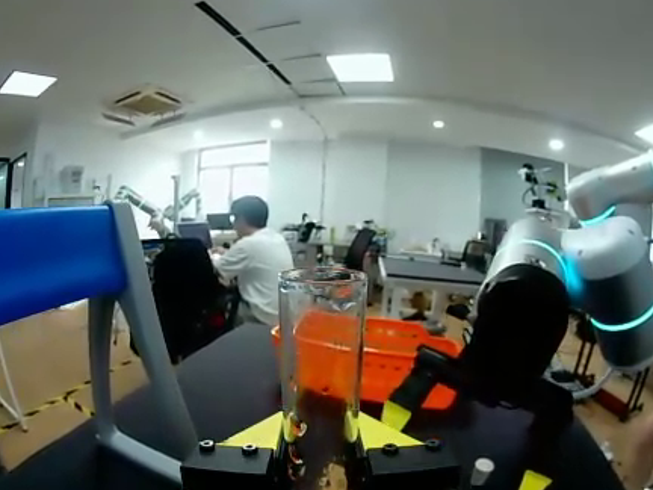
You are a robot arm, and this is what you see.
How far does the camera sit from point [458, 421]?
37 cm
what's the real distance point [319, 123] to point [343, 83]
125 cm
how far away is point [168, 109] from the camera in this shot
376 cm
Guess how far point [319, 123] is from the lens.
458 cm
In terms of depth, which comes first from the camera: point [71, 120] or point [106, 70]?
Point [106, 70]
distance camera point [419, 277]
172 cm
what is distance of point [343, 83] to the camera
337 cm
How much distance lies between point [419, 277] and point [458, 421], point to point?
139 cm
